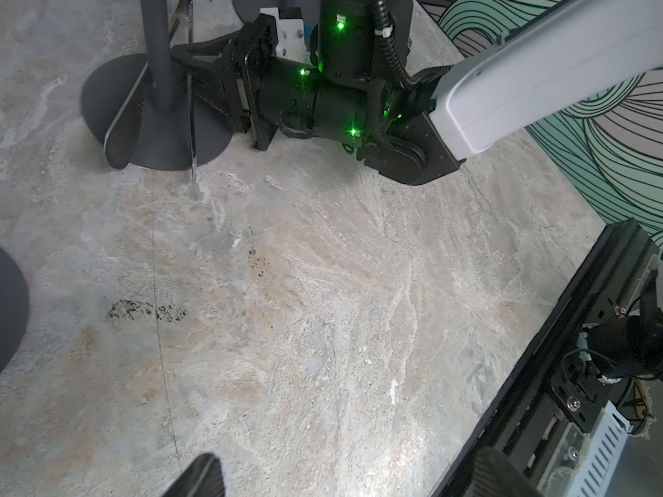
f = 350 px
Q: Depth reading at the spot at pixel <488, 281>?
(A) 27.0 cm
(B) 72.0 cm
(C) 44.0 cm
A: C
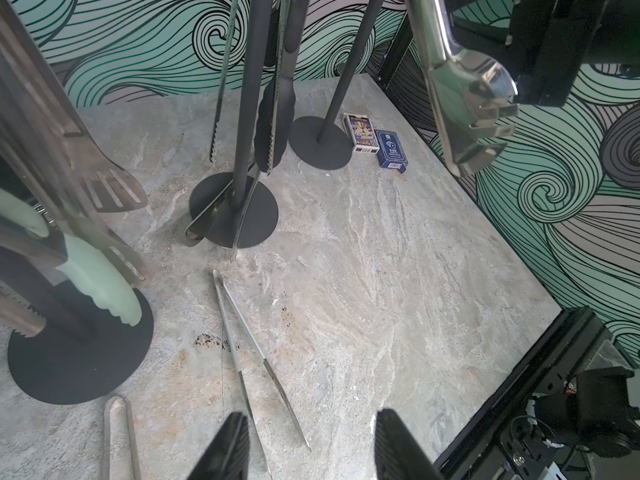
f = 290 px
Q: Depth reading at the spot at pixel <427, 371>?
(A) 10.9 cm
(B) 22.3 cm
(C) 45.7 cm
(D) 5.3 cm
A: C
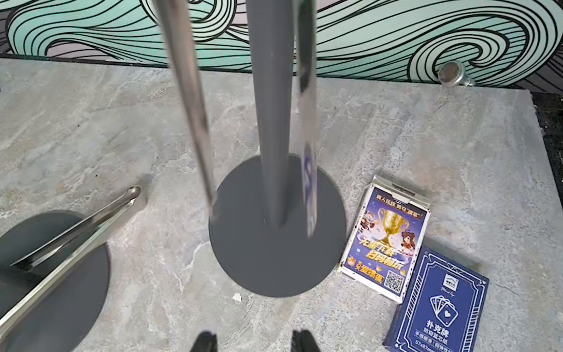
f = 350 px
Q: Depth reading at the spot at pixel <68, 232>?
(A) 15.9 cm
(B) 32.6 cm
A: B
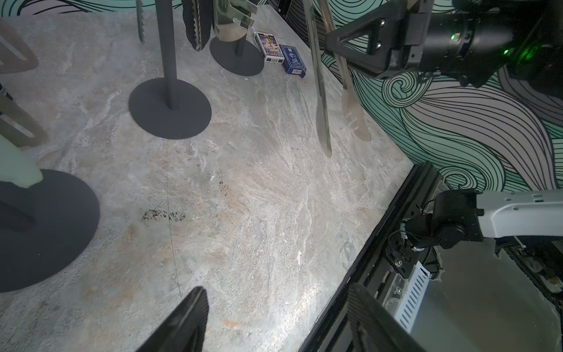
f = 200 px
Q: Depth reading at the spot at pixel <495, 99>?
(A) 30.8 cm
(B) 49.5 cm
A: B
